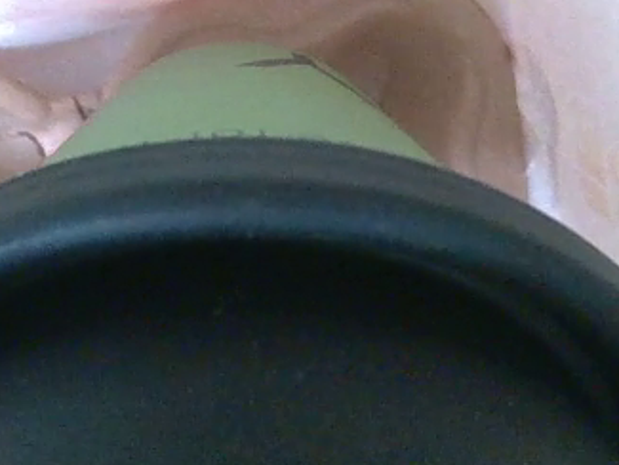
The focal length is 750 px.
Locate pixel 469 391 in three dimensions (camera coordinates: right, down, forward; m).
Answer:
(0.011, 0.011, 0.053)

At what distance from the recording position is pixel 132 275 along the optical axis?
0.183ft

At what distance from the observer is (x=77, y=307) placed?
54mm

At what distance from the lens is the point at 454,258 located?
0.055 m

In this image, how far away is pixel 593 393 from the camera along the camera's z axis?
0.212ft

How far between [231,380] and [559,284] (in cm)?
2.6

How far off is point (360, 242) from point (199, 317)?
13 millimetres

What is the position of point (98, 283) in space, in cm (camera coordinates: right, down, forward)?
(-1.6, 0.4, 5.6)

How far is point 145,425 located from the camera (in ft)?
0.150

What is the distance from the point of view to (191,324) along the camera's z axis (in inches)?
2.04

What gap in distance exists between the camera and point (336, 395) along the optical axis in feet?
0.159

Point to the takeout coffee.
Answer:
(242, 107)

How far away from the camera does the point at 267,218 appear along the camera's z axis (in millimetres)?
53
